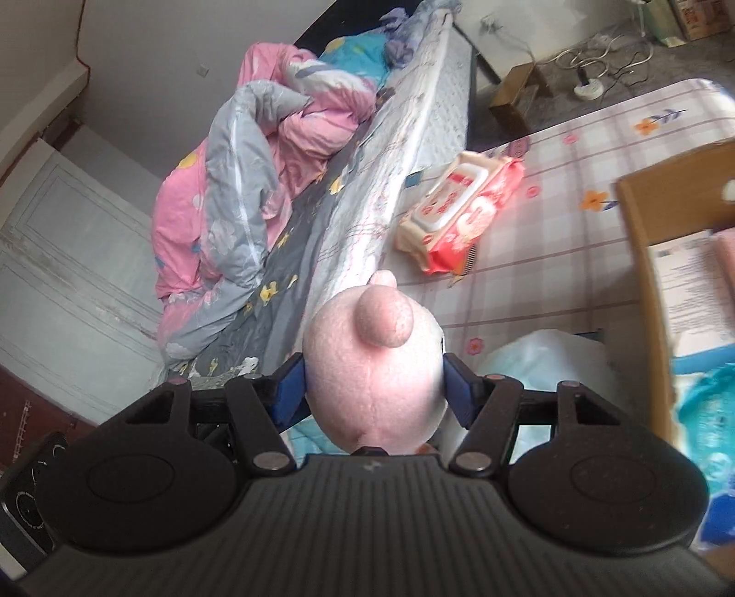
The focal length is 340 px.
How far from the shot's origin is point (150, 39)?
1.60 m

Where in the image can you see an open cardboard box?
[643,229]

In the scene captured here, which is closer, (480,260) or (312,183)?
(480,260)

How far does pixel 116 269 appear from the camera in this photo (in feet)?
6.96

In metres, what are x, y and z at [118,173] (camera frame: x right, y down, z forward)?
(-2.611, -1.082, 2.663)

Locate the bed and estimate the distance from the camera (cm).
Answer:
(367, 192), 64.5 cm

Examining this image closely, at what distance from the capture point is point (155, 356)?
2.25 m

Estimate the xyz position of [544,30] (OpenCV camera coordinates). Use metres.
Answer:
(0.843, -1.230, 1.201)

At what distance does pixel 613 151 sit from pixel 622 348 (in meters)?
0.26

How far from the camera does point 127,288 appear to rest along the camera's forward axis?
2.17 m

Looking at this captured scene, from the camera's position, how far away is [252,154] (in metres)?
0.82

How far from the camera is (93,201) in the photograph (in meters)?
2.02

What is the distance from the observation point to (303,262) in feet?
2.32

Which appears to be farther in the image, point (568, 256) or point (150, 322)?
point (150, 322)

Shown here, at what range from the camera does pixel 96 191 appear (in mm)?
2045

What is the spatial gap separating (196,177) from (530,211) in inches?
41.53

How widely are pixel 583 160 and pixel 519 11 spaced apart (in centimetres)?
145.5

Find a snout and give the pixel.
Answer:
(383,317)

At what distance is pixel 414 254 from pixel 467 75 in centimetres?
109.0

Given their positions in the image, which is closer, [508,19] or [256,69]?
[256,69]
